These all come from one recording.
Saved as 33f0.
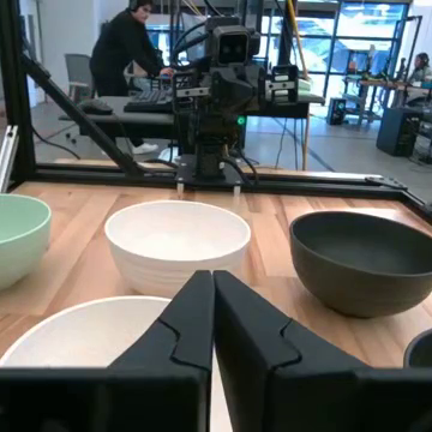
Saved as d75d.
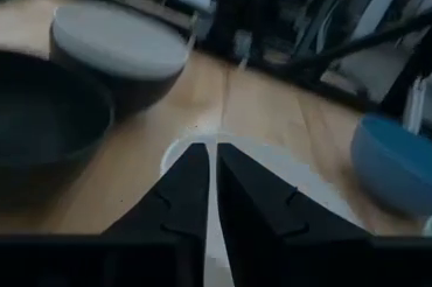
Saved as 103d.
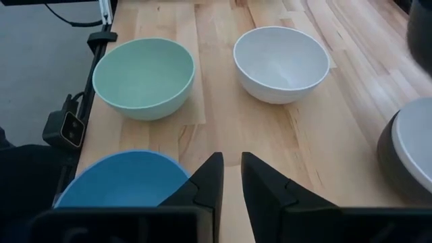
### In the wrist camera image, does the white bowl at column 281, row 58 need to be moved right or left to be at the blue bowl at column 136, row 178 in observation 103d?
left

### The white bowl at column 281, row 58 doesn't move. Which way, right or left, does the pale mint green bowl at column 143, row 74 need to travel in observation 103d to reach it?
right

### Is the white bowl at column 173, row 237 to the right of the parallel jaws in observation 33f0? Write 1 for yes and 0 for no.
0

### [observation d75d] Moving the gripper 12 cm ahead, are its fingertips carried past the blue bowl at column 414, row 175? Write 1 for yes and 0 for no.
0

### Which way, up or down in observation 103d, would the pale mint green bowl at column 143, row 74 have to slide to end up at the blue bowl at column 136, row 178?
down

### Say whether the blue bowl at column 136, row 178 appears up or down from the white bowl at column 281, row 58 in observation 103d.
down

